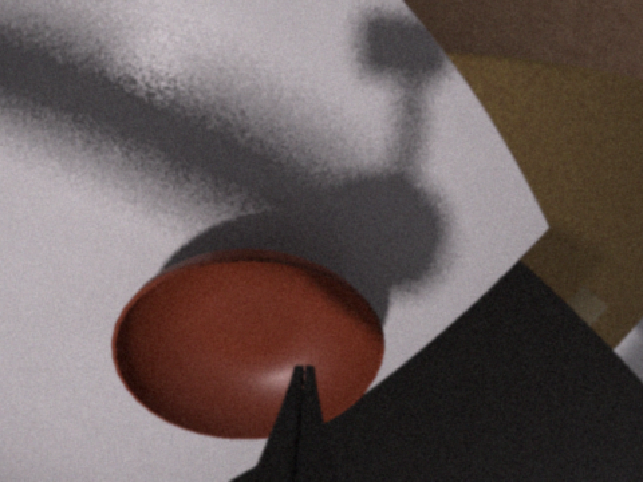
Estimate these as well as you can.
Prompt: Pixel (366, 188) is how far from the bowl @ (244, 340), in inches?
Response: ~6.2 inches

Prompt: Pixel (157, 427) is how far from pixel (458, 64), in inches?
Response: ~52.9 inches

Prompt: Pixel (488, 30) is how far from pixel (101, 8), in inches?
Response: ~24.3 inches

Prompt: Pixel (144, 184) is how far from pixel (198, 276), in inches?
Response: ~2.9 inches

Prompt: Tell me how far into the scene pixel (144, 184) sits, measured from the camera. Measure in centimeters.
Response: ~19.7 centimeters

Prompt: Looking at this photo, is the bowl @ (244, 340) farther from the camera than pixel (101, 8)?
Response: yep

